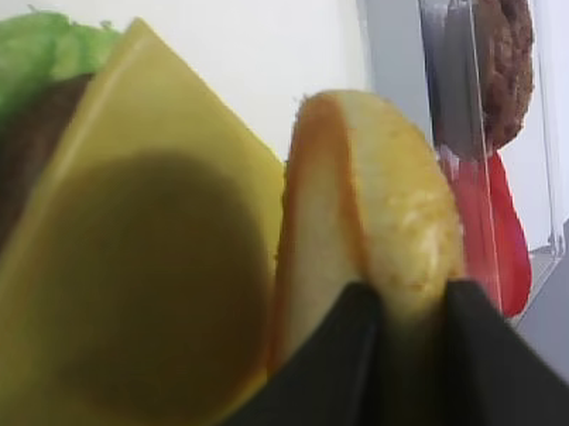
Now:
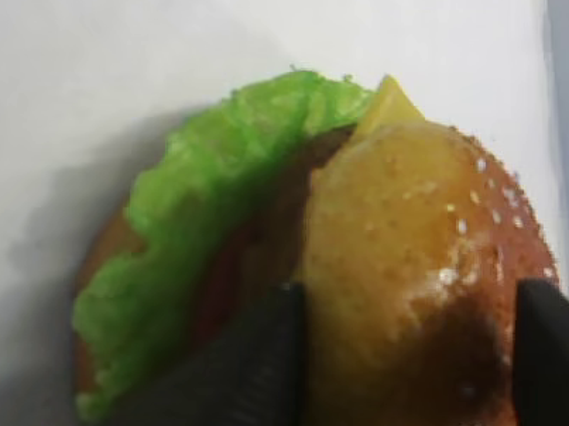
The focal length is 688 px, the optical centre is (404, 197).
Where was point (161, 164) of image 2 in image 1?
out of view
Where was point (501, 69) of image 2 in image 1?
[307, 31]
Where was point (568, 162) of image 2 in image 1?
hidden
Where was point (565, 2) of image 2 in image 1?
out of view
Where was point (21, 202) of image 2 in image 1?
out of view
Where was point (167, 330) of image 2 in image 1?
out of view
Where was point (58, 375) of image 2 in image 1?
out of view
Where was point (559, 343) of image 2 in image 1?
on the gripper
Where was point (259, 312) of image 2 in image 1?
on the gripper
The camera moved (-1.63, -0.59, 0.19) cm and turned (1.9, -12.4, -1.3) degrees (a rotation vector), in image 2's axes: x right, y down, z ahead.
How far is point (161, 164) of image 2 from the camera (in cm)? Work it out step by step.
Match in image 1: out of view, so can't triangulate
Estimated depth ≈ 13.0 cm
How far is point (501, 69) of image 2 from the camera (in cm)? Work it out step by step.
Match in image 1: (307, 31)
Lens distortion: small
Corrected for the turn = (307, 31) rotated by (-1.9, 12.4, 1.3) degrees = (460, 56)
Parallax in x = 460 - 501 = -41 px
Pixels from centre = 460 - 404 = 56 px
Depth = (focal length * move right - pixels from centre * move ahead) / parallax = (688 * (-1.63) - 56 * 0.19) / (-41) = (-1121.44 - 10.64) / (-41) = -1132.08 / (-41) = 27.6 cm
